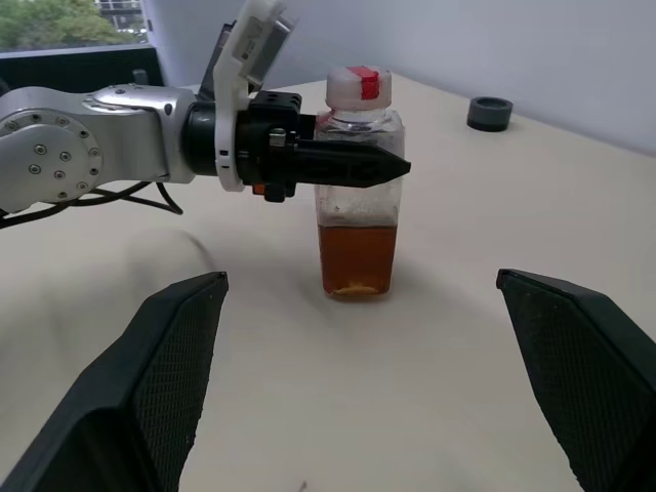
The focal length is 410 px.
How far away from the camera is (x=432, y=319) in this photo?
29.3cm

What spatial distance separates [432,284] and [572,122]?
41.5 centimetres

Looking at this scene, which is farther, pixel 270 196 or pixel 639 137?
pixel 639 137

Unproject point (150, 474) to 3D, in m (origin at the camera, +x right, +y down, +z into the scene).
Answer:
(-0.027, 0.035, 0.062)

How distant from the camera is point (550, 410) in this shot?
0.262 ft

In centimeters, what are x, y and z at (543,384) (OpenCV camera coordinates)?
(4.6, 2.8, 8.3)

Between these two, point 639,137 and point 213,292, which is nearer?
point 213,292

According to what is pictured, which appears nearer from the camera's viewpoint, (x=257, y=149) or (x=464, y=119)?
(x=257, y=149)

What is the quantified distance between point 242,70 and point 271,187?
7.0cm

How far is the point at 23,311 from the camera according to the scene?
30.5 cm

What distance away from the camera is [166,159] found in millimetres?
259

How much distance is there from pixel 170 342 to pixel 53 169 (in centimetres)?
21.8

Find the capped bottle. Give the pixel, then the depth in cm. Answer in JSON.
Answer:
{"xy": [356, 196], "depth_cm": 25.6}

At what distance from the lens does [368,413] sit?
0.24 metres

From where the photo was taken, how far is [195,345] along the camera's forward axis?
0.259 feet

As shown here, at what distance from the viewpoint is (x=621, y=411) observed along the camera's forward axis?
0.204 feet

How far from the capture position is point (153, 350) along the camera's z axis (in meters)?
0.06

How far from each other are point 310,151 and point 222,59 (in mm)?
68
